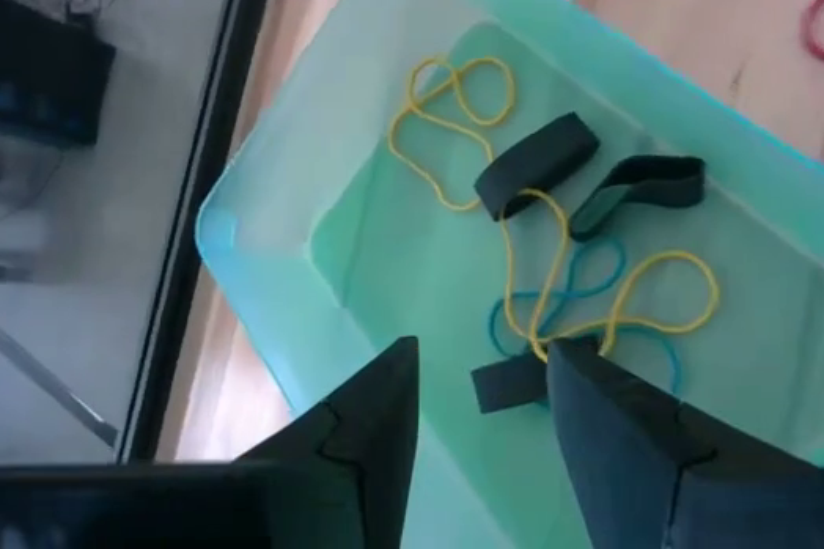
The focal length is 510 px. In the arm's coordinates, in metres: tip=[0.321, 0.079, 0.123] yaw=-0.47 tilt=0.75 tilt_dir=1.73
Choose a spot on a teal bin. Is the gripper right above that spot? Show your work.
Teal bin: at (351, 266)
Going straight down, the gripper lands at: (602, 375)
Offset right in the image: about -0.133 m
Offset up in the image: about 0.063 m
Image right, in the arm's axes = (cos(yaw), sin(yaw)) = (cos(-0.47), sin(-0.47)) = (0.892, -0.453)
Image up, in the arm's axes = (-sin(yaw), cos(yaw)) = (0.453, 0.892)
Move = offset right * image right + offset up * image up = -0.133 * (0.892, -0.453) + 0.063 * (0.453, 0.892) = (-0.090, 0.116) m
New position = tip + move = (0.321, 0.079) + (-0.090, 0.116) = (0.231, 0.195) m
Distance to move = sqrt((-0.090)^2 + 0.116^2) = 0.147 m
Lined up (within 0.02 m)? 0.147 >= 0.02, so no
